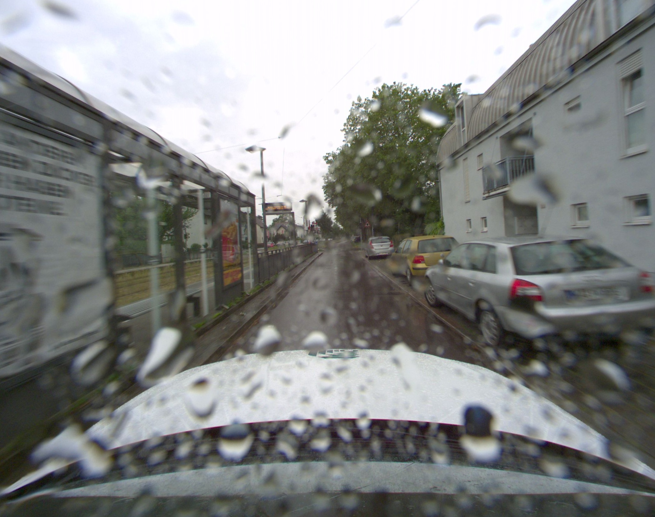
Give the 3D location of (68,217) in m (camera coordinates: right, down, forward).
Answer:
(-22.80, -3.61, 26.67)

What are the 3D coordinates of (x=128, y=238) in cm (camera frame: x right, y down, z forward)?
(-1957, -197, 2993)

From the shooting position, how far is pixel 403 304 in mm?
8588

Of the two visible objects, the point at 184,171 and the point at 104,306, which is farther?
the point at 184,171

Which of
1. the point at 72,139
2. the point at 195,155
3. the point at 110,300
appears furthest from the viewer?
the point at 195,155

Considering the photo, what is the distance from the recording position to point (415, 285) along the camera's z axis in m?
9.07

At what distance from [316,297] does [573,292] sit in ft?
18.4

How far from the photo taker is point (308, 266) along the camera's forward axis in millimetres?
16600

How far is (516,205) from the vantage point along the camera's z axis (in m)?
12.2

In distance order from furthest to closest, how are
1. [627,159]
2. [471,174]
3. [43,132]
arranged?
[471,174], [627,159], [43,132]

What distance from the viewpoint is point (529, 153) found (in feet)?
39.6

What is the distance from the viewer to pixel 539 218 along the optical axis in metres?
10.1

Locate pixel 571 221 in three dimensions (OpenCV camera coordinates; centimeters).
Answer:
(717, -107, 883)

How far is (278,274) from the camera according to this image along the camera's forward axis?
10958mm

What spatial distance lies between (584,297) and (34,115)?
5235 millimetres

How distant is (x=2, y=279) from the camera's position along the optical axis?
1230 centimetres

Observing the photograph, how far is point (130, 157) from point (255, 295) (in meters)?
4.95

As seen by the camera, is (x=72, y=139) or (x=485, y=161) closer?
(x=72, y=139)

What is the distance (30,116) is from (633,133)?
34.9ft

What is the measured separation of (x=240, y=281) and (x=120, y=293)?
149 inches

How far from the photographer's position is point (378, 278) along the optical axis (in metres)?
19.4

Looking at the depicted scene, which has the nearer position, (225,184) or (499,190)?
(225,184)

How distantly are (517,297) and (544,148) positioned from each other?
8907mm
